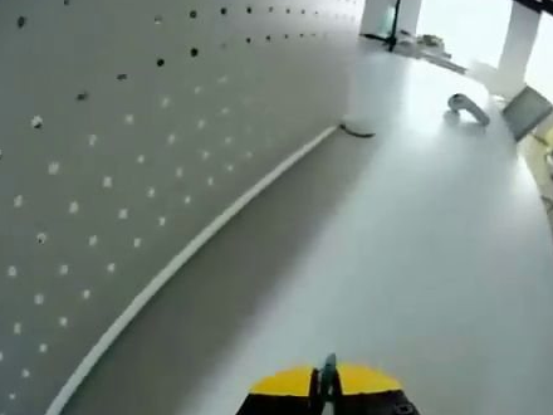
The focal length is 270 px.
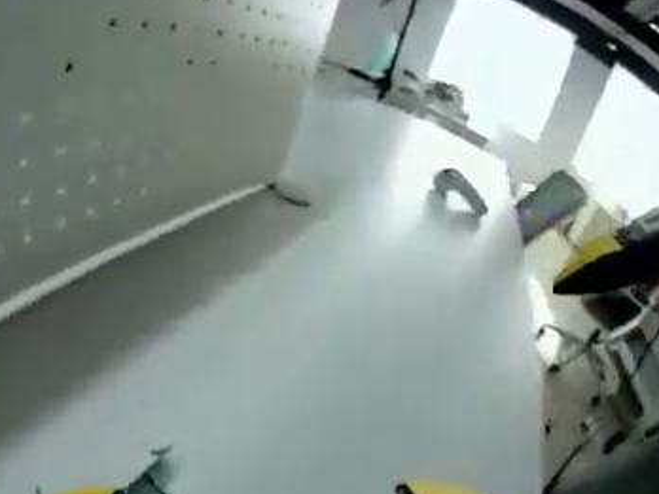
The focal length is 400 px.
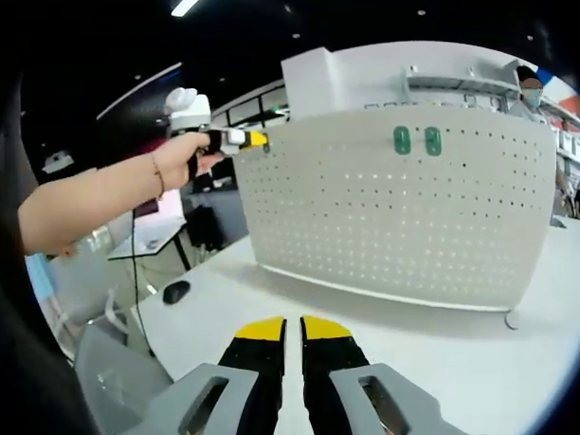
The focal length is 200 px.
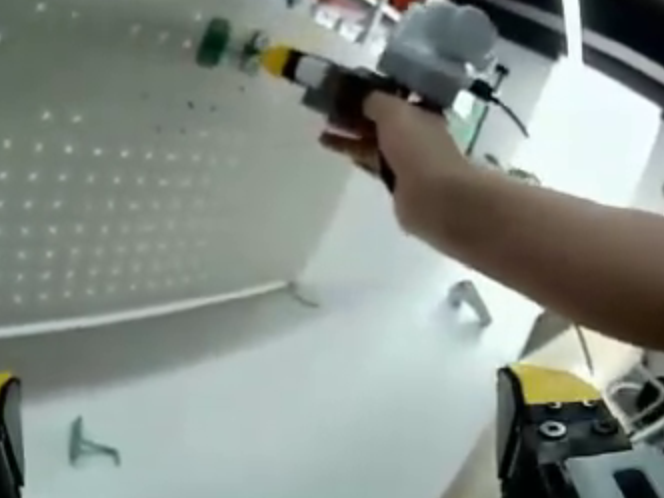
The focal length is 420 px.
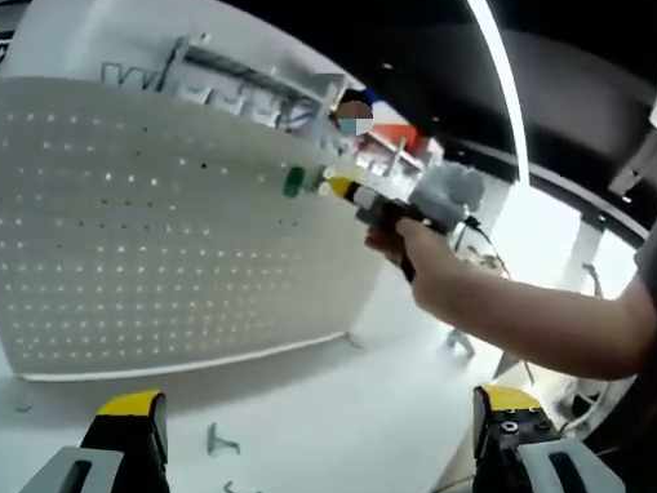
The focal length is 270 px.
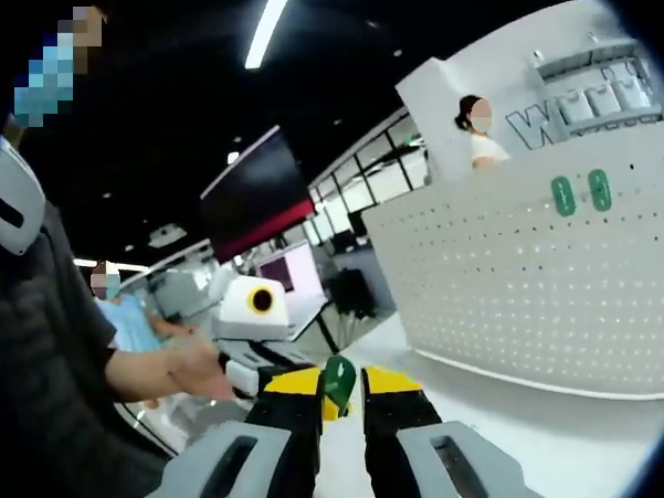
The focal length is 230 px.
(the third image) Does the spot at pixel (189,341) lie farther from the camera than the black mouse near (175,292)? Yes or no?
No
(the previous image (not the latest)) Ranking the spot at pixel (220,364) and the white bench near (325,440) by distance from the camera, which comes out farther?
Farther: the spot at pixel (220,364)
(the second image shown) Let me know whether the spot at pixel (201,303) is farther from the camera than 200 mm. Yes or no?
Yes
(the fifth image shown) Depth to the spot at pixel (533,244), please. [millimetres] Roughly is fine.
4222 mm or so.
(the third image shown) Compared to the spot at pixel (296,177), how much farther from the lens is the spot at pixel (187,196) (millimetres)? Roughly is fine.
It's 2481 mm farther away.
